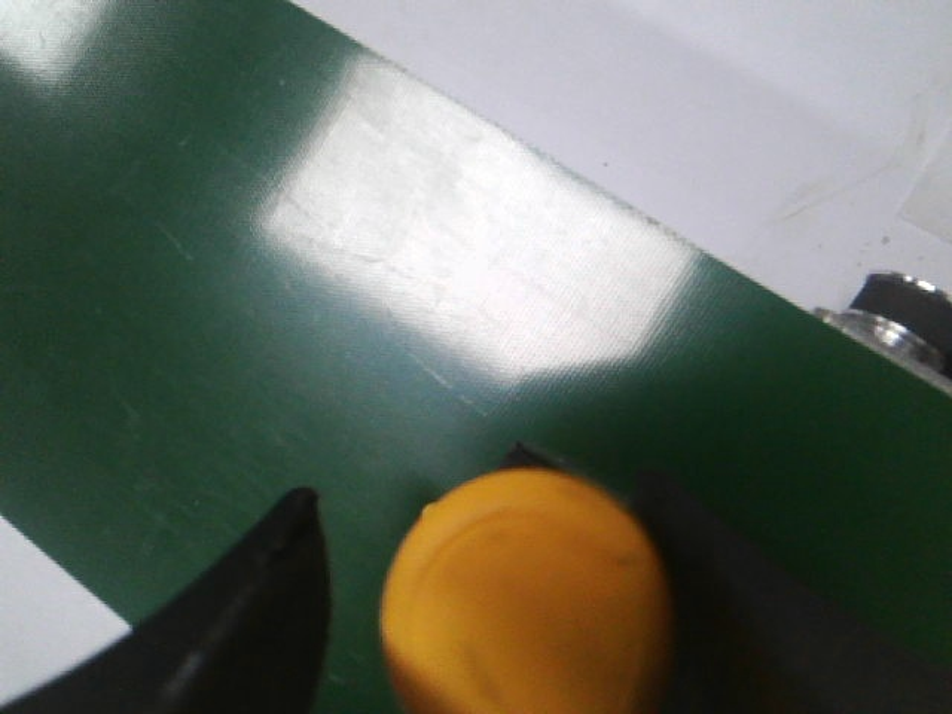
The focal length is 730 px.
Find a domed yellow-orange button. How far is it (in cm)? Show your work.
Pixel: (527, 603)
Edge pixels: (384, 591), (667, 591)
Apparent size = 667 - 384 = 283 px
Actual size ≈ 3.7 cm
Depth = focal length × actual size / apparent size = 730 × 3.7 / 283 = 9.5 cm
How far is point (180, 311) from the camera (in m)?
0.182
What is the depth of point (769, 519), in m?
0.156
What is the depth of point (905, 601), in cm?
15.1
